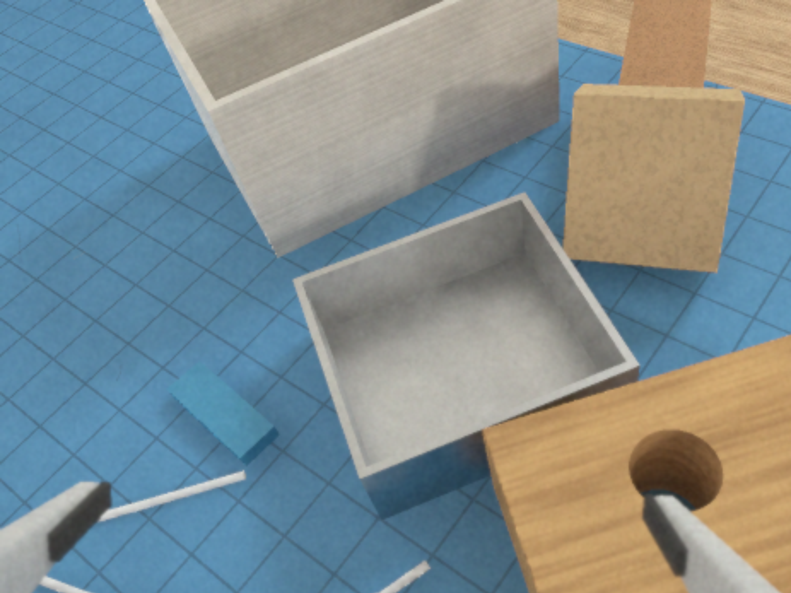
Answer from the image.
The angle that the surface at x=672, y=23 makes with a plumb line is 90 deg.
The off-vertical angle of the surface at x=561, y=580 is 90 deg.
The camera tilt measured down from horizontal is 50 deg.
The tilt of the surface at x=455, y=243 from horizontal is 90 deg.
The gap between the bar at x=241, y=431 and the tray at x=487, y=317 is 3.3 cm.
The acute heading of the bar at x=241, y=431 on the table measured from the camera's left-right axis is 45 deg.
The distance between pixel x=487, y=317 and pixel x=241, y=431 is 13.4 cm.
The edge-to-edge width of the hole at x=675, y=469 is 3.3 cm.
